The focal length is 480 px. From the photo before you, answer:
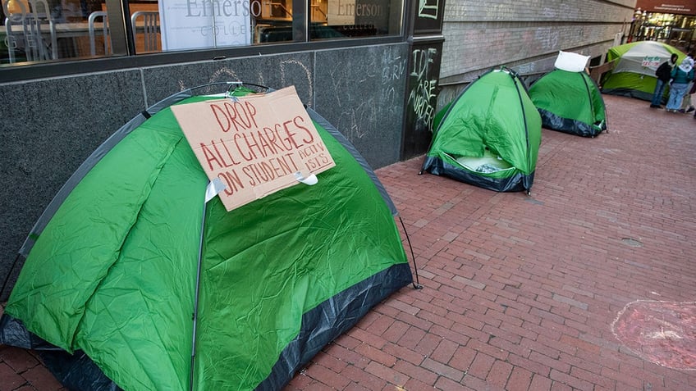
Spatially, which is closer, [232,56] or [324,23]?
[232,56]

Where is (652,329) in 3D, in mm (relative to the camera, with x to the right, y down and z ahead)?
(2522, 1113, 3988)

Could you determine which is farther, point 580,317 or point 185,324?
point 580,317

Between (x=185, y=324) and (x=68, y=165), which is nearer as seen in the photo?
(x=185, y=324)

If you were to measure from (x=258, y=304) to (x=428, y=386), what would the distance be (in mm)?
1256

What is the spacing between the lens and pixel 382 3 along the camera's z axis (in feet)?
22.0

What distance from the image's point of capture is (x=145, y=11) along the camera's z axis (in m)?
4.00

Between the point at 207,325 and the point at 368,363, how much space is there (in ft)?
4.02

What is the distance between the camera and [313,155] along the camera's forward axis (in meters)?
3.49

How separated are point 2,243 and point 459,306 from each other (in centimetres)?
351

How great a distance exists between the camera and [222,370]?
8.84 ft

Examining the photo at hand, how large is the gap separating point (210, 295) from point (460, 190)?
4.72 meters

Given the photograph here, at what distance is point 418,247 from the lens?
16.6ft

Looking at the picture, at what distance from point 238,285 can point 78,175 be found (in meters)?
1.44

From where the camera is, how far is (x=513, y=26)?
430 inches

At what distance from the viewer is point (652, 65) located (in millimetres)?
15742

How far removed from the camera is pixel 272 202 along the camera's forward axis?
10.4 ft

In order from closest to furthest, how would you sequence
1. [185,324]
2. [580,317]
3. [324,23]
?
[185,324]
[580,317]
[324,23]

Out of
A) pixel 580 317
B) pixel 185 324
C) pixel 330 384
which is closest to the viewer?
pixel 185 324

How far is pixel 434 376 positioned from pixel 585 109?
357 inches

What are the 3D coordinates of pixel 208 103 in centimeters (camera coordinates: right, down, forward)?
(-89, -58, 306)

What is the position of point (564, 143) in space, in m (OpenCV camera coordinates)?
(4.48, -1.07, 9.98)

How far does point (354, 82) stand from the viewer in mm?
6223
